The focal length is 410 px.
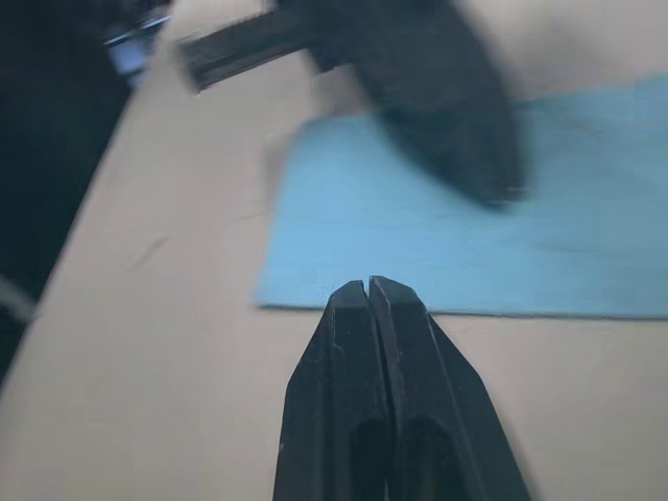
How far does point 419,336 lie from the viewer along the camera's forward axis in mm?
70

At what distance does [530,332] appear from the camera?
9.0 centimetres

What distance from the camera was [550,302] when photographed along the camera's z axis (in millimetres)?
91

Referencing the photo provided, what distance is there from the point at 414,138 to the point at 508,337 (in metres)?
0.056

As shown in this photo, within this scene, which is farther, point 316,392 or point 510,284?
point 510,284

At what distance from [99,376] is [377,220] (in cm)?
9.3

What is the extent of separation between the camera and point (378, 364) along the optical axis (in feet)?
0.216

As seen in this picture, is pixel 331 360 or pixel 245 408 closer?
pixel 331 360

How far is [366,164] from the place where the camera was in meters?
0.132

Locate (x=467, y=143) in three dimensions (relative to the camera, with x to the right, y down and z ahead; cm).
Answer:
(3.4, -2.6, 10.3)

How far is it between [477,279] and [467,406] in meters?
0.044

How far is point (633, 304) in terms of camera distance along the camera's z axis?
87 millimetres

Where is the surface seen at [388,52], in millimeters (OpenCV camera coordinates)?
(15, -53, 111)

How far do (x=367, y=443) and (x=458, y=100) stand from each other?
84 mm

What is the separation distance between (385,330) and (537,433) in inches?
1.51

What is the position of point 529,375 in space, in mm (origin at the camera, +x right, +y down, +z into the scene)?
(41, 27, 85)

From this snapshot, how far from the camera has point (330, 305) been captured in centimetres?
7.9

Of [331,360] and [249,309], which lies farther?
[249,309]

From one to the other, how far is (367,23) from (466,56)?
0.098 feet

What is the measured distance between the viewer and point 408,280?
10.4 centimetres

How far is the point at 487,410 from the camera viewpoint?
0.061 m
